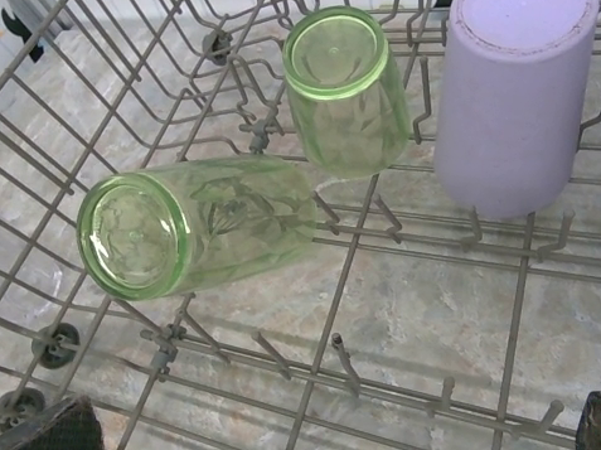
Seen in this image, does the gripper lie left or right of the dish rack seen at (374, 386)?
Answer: Left
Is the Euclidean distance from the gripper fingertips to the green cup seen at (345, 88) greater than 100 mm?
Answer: Yes
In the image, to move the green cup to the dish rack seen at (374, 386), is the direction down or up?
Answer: Down
